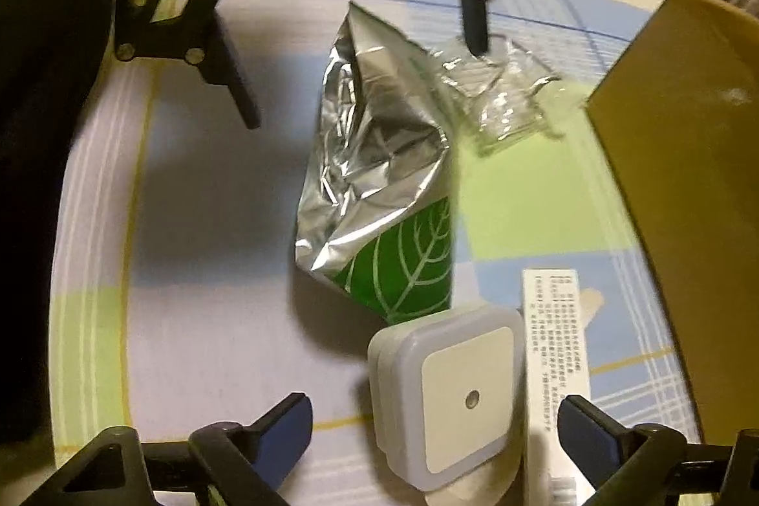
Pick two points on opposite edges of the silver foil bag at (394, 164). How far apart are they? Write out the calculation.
Physical size ≈ 5.7 cm
Edges: (309, 158), (451, 169)
Size in the image = sqrt((451 - 309)^2 + (169 - 158)^2) = 142 px
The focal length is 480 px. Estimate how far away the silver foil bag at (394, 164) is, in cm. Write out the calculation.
Distance = focal length * physical size / size in the image = 480 * 5.7 / 142 = 19.3 cm
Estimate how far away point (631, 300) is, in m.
0.262
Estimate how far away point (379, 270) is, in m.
0.175
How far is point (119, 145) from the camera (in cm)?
19.6
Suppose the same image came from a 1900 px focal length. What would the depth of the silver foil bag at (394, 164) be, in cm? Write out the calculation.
Distance = focal length * physical size / size in the image = 1900 * 5.7 / 142 = 76.3 cm
